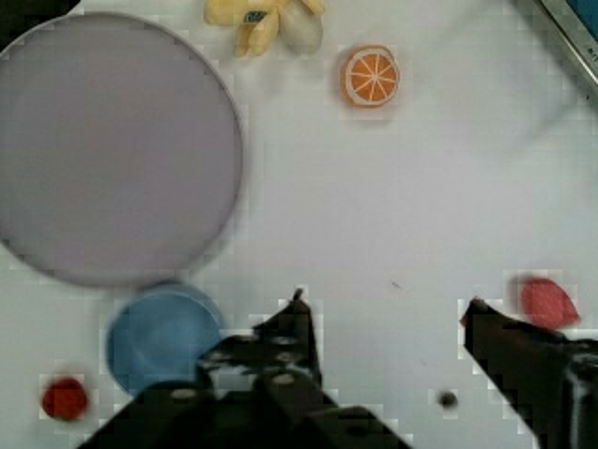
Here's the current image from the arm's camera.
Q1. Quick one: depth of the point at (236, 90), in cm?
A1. 54.5 centimeters

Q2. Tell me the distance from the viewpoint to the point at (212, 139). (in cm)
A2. 54.2 centimeters

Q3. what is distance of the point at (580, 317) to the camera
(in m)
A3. 0.552 meters

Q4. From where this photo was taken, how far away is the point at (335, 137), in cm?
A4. 55.0 centimeters

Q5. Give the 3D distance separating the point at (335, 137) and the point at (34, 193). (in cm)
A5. 28.3 centimeters

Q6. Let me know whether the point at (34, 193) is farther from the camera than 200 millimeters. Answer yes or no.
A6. Yes

